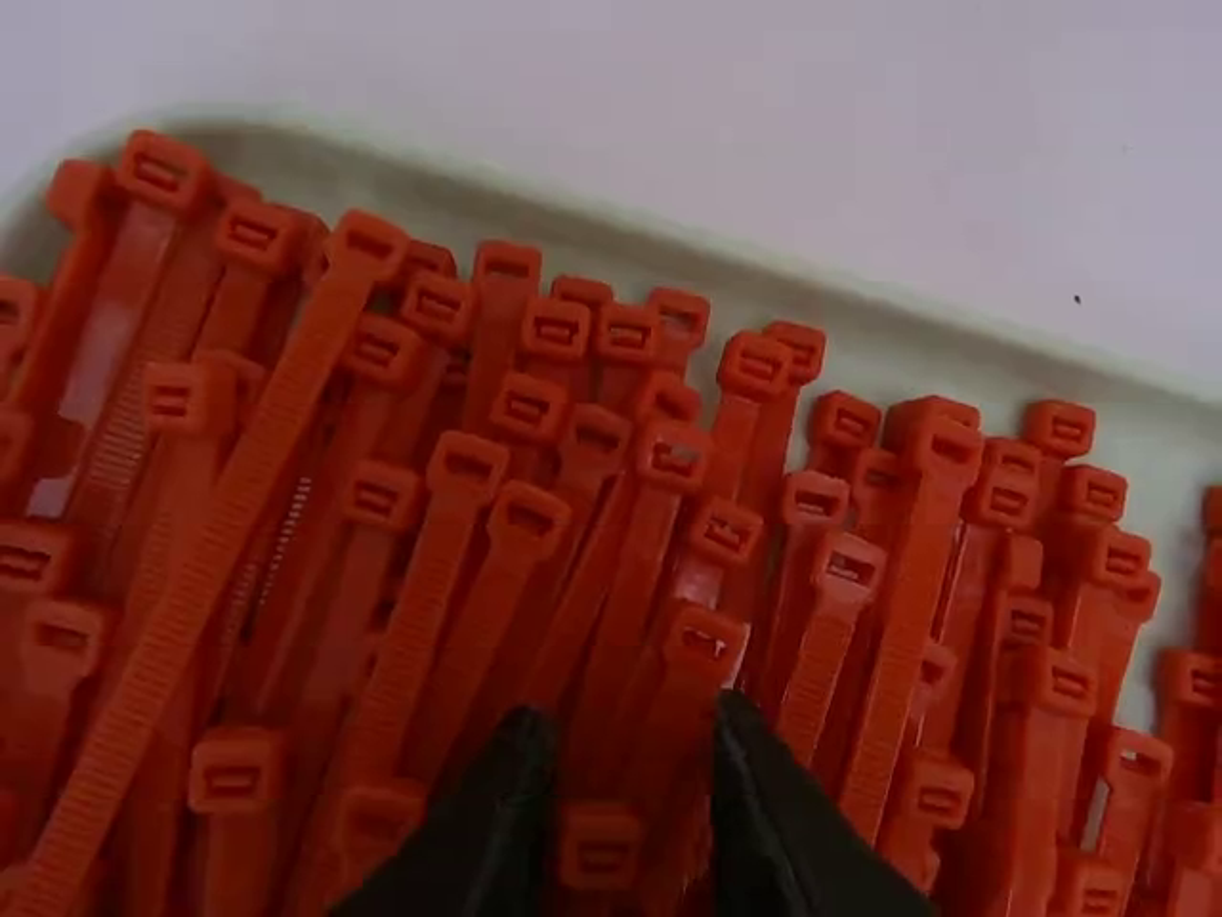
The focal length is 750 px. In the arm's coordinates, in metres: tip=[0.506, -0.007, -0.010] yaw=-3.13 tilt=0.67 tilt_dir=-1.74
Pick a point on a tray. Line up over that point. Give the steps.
Tray: at (888, 352)
Going straight down, the gripper lands at: (631, 736)
Error right in the picture ≈ 0.041 m
Error up in the picture ≈ 0.055 m
Picture right, in the arm's axes = (cos(yaw), sin(yaw)) = (cos(-3.13), sin(-3.13)) = (-1.000, -0.012)
Picture up, in the arm's axes = (-sin(yaw), cos(yaw)) = (0.012, -1.000)
Move = error right × picture right + error up × picture up = 0.041 × (-1.000, -0.012) + 0.055 × (0.012, -1.000) = (-0.040, -0.055) m
New position = tip + move = (0.506, -0.007) + (-0.040, -0.055) = (0.466, -0.062) m
Distance to move = √((-0.040)² + (-0.055)²) = 0.068 m
Lined up before the move (within 0.02 m)? 0.068 ≥ 0.02, so no
